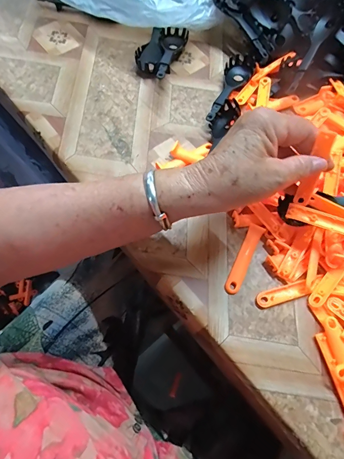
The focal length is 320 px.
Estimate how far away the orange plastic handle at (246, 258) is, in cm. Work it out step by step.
Endpoints: (258, 225), (228, 294)
Real span: about 7.7 cm
Apparent span = sqrt((258 - 228)^2 + (294 - 225)^2) = 75 px
Distance = focal length * real span / apparent span = 320 * 7.7 / 75 = 32.9 cm
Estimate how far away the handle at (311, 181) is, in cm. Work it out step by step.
Endpoints: (330, 131), (303, 203)
Real span: about 7.0 cm
Apparent span = sqrt((330 - 303)^2 + (203 - 131)^2) = 77 px
Distance = focal length * real span / apparent span = 320 * 7.0 / 77 = 29.1 cm
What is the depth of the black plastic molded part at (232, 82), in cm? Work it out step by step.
Endpoints: (249, 56), (205, 119)
Real span: about 10.0 cm
Apparent span = sqrt((249 - 205)^2 + (119 - 56)^2) = 77 px
Distance = focal length * real span / apparent span = 320 * 10.0 / 77 = 41.6 cm
